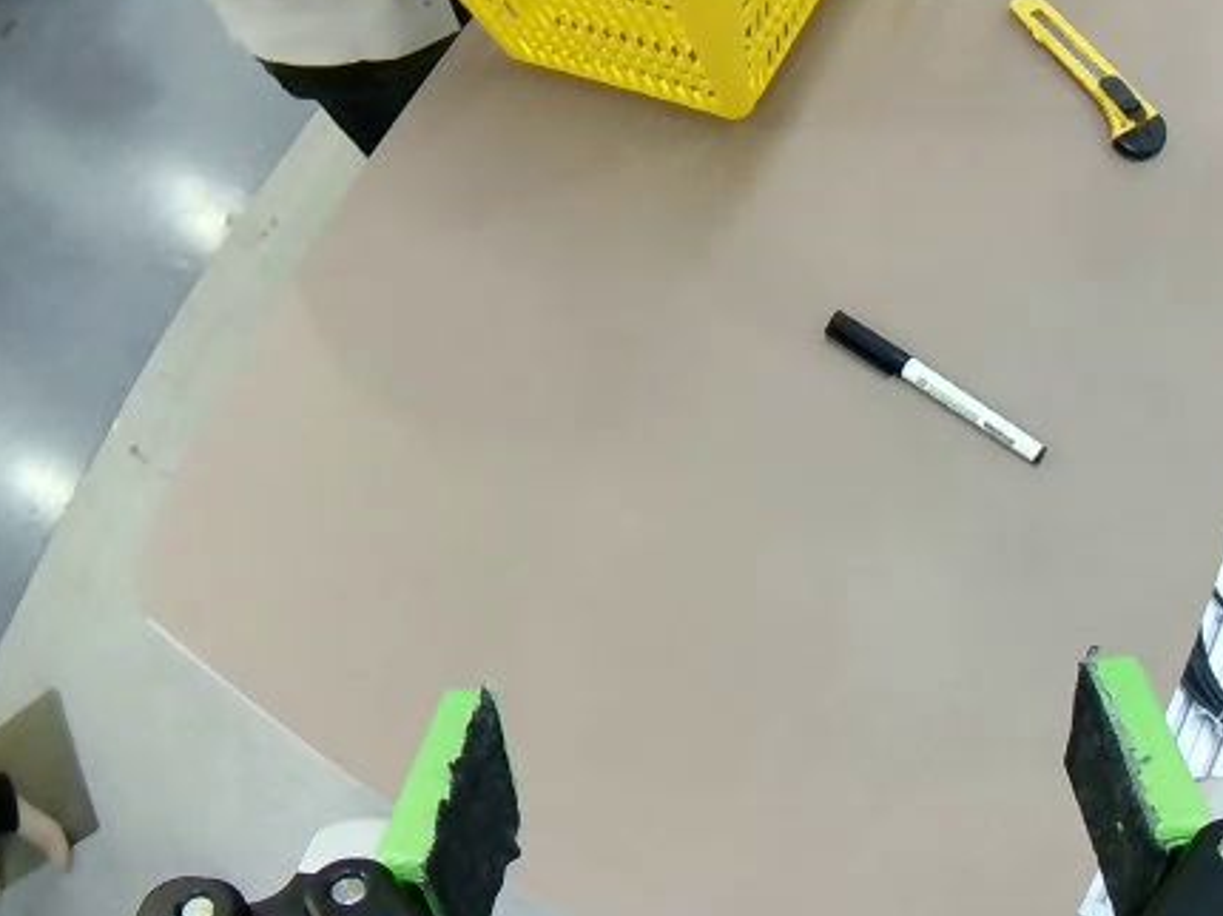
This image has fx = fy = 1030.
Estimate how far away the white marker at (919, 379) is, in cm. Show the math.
True size ≈ 13.4 cm
Edges: (832, 321), (1038, 458)
Apparent size = √((1038 − 832)² + (458 − 321)²) = 247 px
Depth = focal length × true size ÷ apparent size = 1030 × 13.4 ÷ 247 = 55.9 cm
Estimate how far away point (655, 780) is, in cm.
48.9
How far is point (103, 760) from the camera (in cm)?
144.2
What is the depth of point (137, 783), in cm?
141.9
